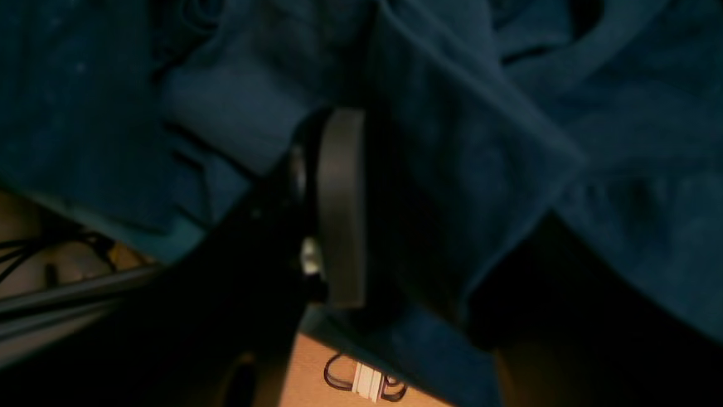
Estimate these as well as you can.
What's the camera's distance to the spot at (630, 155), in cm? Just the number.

12.2

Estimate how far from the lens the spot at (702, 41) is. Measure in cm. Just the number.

11.6

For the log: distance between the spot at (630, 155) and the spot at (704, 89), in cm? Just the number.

2.8

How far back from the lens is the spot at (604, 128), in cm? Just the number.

12.7

